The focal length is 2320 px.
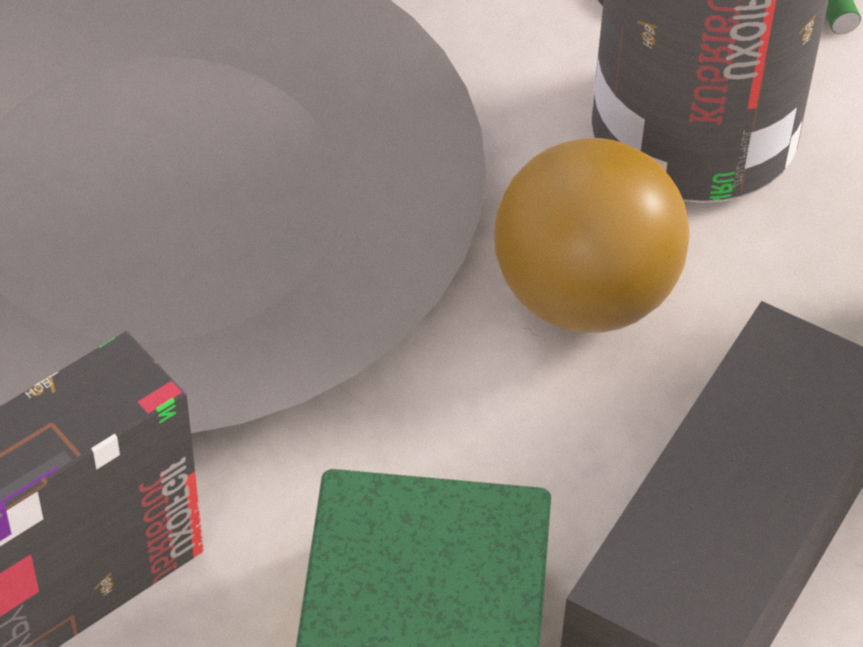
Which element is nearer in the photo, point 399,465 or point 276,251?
point 399,465

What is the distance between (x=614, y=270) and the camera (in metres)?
0.650

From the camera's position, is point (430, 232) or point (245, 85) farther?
point (245, 85)

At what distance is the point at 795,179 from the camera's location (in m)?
0.729

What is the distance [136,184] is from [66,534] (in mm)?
163

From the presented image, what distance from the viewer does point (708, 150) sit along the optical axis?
69.8 cm

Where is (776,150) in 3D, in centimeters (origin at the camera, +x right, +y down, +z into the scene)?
(10.5, -5.3, 71.0)

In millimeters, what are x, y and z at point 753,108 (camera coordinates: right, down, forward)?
(95, -64, 686)

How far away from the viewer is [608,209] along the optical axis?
649 millimetres

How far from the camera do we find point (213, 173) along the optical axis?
72.1cm

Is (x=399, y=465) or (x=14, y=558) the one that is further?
(x=399, y=465)

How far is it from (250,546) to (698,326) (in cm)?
15.2

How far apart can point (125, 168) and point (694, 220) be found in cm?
17.7

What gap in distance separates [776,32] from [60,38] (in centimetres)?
23.5

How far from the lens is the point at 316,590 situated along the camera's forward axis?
23.29 inches

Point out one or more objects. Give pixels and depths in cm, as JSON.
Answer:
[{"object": "ball", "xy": [592, 235], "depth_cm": 64.8}]

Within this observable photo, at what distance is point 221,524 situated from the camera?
25.44 inches

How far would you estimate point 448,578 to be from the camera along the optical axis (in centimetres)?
59.4
